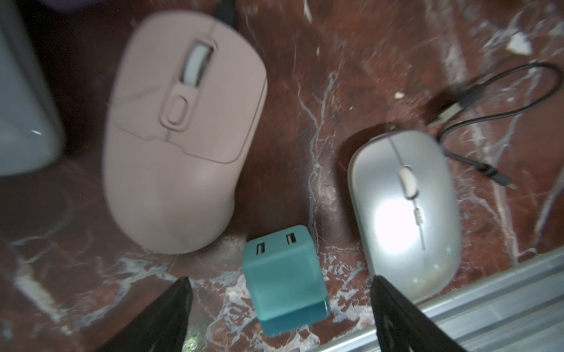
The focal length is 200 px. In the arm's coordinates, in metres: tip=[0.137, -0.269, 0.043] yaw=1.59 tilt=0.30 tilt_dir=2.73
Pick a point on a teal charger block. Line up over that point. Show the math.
Teal charger block: at (286, 286)
Going straight down, the gripper lands at: (278, 276)
Error right in the image ≈ 0.004 m
Error up in the image ≈ -0.006 m
Image right, in the arm's axes = (cos(yaw), sin(yaw)) = (cos(1.59), sin(1.59)) = (-0.019, 1.000)
Image up, in the arm's axes = (-sin(yaw), cos(yaw)) = (-1.000, -0.019)
Move = error right * image right + error up * image up = 0.004 * (-0.019, 1.000) + (-0.006) * (-1.000, -0.019) = (0.006, 0.004) m
Target = tip + move = (0.137, -0.269) + (0.006, 0.004) = (0.143, -0.265) m
Distance to move = sqrt(0.006^2 + 0.004^2) = 0.007 m
Lined up to begin with (within 0.02 m)? 0.007 < 0.02, so yes
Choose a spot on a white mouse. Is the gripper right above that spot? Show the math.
White mouse: at (189, 93)
Going straight down, the gripper lands at: (278, 276)
Error right in the image ≈ -0.034 m
Error up in the image ≈ 0.082 m
Image right, in the arm's axes = (cos(yaw), sin(yaw)) = (cos(1.59), sin(1.59)) = (-0.019, 1.000)
Image up, in the arm's axes = (-sin(yaw), cos(yaw)) = (-1.000, -0.019)
Move = error right * image right + error up * image up = -0.034 * (-0.019, 1.000) + 0.082 * (-1.000, -0.019) = (-0.081, -0.036) m
Target = tip + move = (0.137, -0.269) + (-0.081, -0.036) = (0.056, -0.305) m
Distance to move = sqrt((-0.081)^2 + (-0.036)^2) = 0.089 m
Lined up (within 0.02 m)? 0.089 >= 0.02, so no
